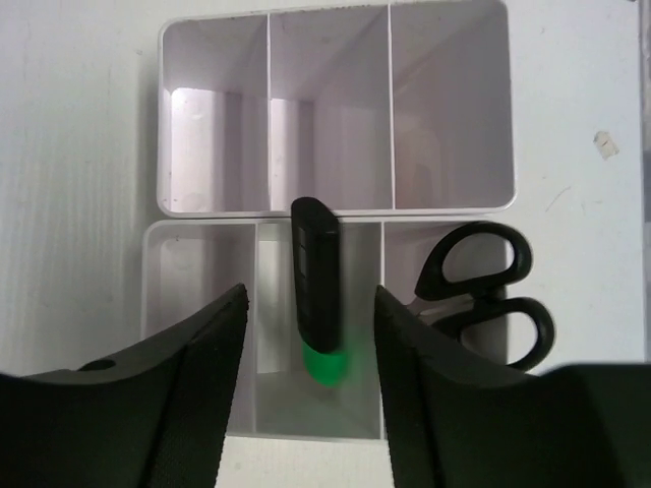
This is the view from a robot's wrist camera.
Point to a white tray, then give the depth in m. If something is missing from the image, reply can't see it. [509, 122], 0.169 metres
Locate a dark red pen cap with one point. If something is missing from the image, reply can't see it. can't see it
